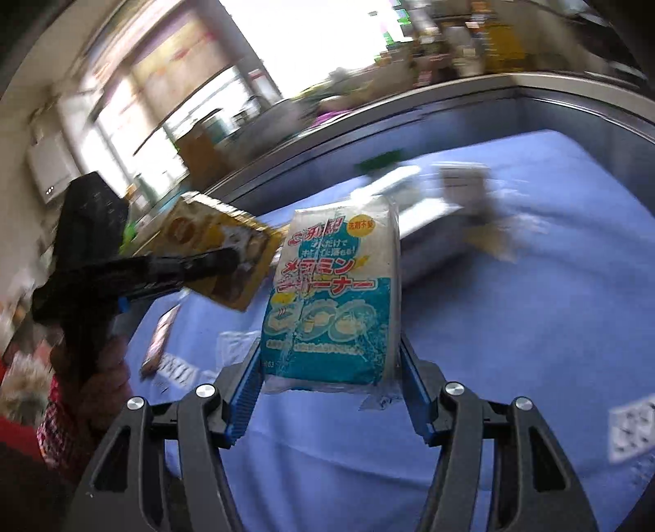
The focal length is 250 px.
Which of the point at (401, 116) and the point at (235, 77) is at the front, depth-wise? point at (401, 116)
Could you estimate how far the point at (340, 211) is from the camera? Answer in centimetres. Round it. 13
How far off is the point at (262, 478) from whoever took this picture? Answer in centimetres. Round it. 15
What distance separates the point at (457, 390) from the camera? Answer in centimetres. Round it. 7
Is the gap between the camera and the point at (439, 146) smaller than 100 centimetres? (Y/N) Y
